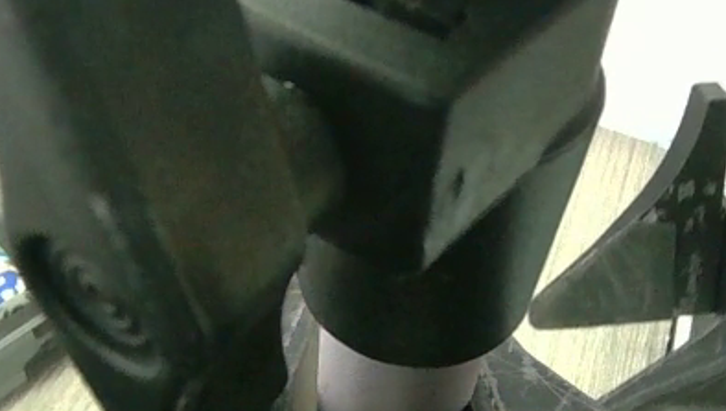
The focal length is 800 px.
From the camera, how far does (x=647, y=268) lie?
1.058ft

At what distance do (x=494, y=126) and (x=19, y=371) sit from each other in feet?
1.530

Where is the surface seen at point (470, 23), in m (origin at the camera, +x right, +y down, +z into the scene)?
(0.008, -0.014, 0.059)

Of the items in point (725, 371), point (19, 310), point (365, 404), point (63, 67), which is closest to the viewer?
point (63, 67)

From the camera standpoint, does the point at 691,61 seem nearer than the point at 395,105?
No

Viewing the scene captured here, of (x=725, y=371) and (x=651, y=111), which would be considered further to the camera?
(x=651, y=111)

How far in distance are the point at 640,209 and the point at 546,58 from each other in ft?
0.897

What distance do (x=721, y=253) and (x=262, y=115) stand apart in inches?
12.14

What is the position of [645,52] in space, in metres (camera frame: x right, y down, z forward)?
(0.252, -0.136, 0.698)

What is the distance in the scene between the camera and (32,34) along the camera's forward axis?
39 mm

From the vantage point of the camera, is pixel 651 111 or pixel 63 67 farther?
pixel 651 111

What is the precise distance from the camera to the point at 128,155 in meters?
0.044

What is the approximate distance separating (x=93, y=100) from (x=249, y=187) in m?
0.012

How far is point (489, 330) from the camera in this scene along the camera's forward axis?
0.086 metres

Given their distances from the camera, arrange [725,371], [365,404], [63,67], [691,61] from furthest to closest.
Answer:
[691,61]
[725,371]
[365,404]
[63,67]

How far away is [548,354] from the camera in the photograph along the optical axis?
53.5 centimetres

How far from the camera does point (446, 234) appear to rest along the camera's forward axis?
65 millimetres

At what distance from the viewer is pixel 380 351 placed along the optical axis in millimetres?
84

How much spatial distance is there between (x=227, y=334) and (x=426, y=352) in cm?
3.6

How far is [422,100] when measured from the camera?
5.5 cm

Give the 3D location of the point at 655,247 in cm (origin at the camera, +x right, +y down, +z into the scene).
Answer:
(11.9, 1.7, 31.8)

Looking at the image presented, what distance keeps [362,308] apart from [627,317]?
0.921 ft

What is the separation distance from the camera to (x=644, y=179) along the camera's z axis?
2.191 ft
